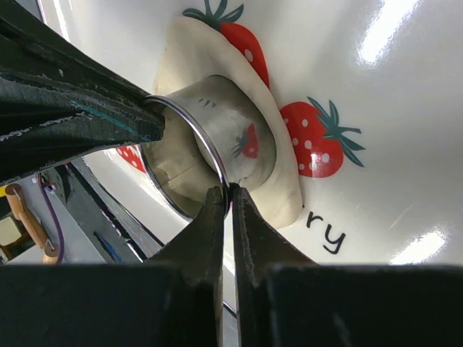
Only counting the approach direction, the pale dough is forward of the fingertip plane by 5.5 cm.
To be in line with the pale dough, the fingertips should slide 1.4 cm left.
